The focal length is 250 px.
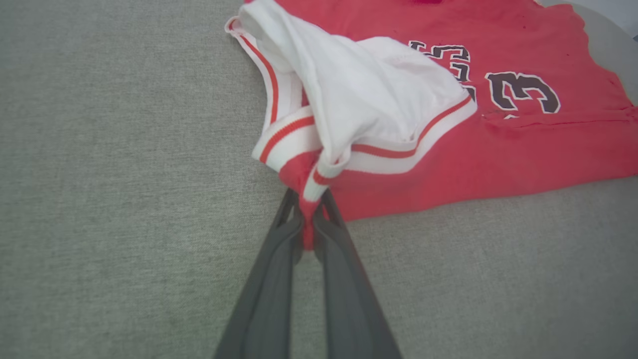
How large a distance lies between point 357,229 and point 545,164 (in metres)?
0.18

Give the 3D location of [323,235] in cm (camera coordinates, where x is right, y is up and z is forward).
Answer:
(0.1, -2.0, 7.5)

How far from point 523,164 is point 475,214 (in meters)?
0.07

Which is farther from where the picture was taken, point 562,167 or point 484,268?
point 562,167

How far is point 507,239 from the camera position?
17.1 centimetres

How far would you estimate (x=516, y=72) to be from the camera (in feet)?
0.78

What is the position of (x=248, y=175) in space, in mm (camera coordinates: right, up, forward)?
(-44, -3, 154)

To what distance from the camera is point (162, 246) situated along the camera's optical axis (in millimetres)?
132

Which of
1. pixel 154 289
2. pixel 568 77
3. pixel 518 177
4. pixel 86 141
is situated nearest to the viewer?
pixel 154 289

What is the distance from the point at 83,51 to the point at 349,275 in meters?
0.25

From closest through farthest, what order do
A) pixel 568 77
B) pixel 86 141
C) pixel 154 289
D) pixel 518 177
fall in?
pixel 154 289 < pixel 86 141 < pixel 518 177 < pixel 568 77

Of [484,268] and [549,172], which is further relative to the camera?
[549,172]

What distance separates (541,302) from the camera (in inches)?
6.38

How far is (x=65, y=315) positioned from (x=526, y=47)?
44.1cm

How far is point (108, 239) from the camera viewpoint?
0.13 metres

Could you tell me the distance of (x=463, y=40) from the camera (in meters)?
0.25

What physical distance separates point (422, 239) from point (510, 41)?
260 mm

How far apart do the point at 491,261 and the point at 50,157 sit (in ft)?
0.95

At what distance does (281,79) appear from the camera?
0.11 m

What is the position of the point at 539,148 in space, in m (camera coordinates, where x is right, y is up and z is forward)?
(0.190, 0.018, 0.203)

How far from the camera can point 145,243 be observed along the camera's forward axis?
0.429 ft

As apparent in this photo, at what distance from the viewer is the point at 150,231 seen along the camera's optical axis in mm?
133

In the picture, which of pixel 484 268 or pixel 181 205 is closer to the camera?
pixel 181 205
